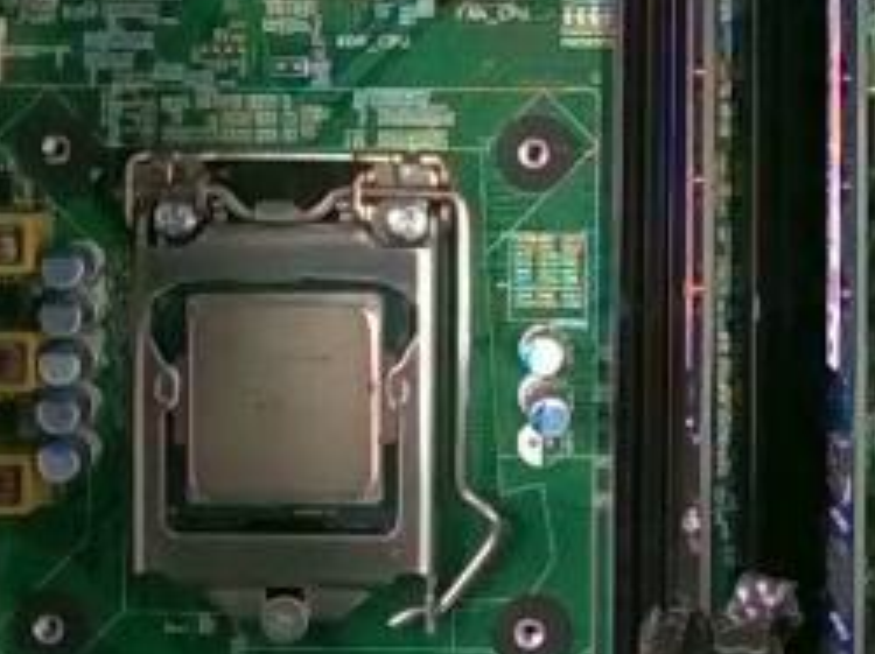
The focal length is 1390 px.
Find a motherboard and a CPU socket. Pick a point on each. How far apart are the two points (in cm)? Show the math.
Motherboard: at (166, 316), depth ≈ 21.2 cm
CPU socket: at (299, 337), depth ≈ 21.2 cm
Offset in the image plane ≈ 2.1 cm
Depth offset = 21.2 − 21.2 = 0.0 cm
Total distance = √(offset in the image plane² + depth offset²) = √(2.1² + 0.0²) = 2.1 cm
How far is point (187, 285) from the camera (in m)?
0.213
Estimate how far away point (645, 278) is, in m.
0.217
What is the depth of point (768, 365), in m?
0.213
